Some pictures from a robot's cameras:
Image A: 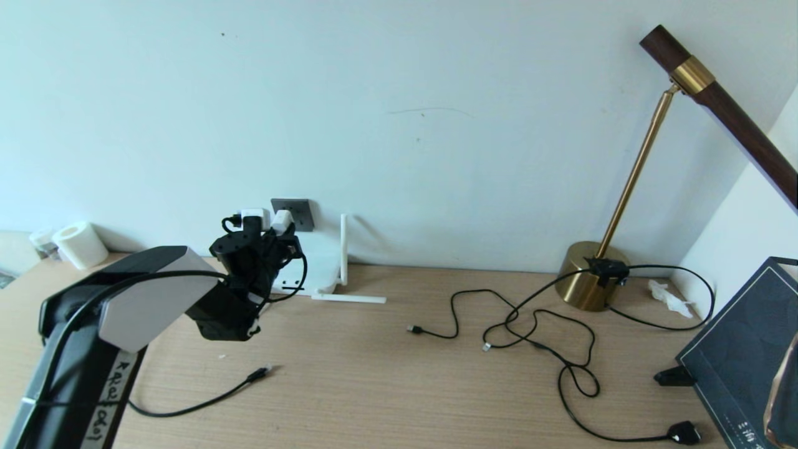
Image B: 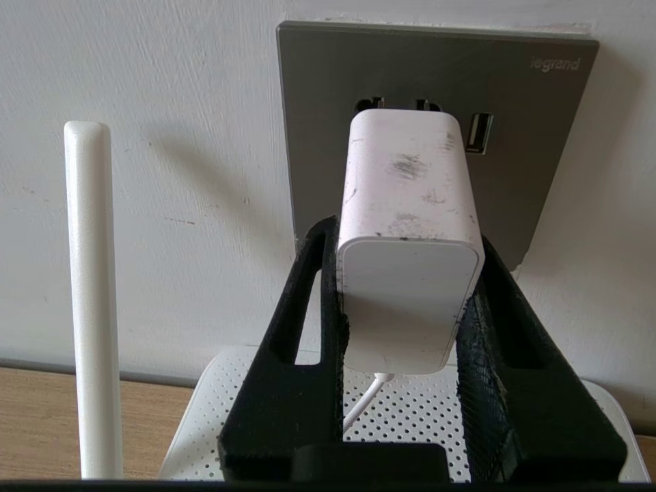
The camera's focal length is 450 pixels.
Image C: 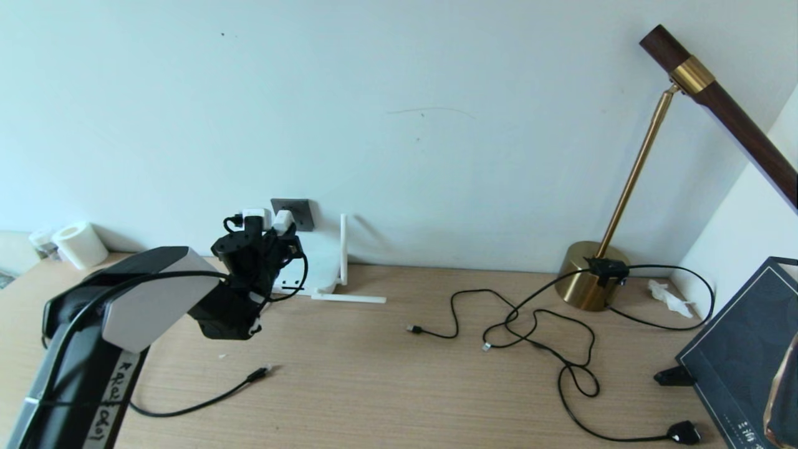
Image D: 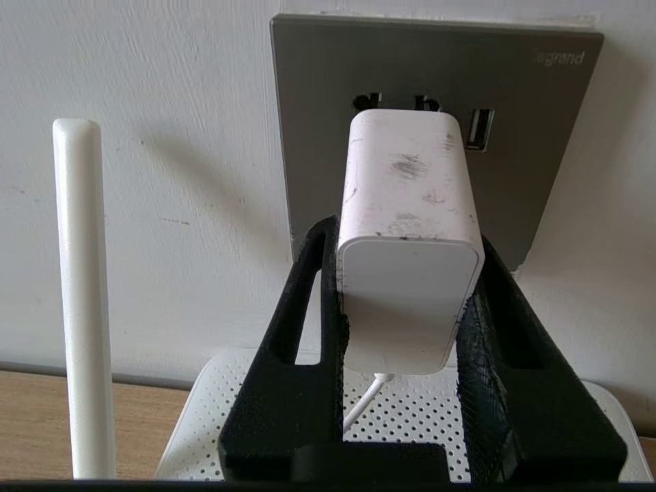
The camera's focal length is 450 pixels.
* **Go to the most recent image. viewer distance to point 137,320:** 21.2cm
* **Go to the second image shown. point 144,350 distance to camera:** 23.2cm
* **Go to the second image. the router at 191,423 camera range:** 19.4cm
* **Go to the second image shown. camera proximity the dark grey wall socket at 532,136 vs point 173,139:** the dark grey wall socket at 532,136
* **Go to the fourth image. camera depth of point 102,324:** 15.1cm
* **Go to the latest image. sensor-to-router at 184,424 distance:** 19.2cm
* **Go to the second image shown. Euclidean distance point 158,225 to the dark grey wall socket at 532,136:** 13.8cm
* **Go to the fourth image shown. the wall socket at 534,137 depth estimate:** 11.9cm
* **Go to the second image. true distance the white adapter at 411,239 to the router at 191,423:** 15.3cm
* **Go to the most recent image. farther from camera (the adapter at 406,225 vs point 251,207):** point 251,207
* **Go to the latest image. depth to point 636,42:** 10.6cm
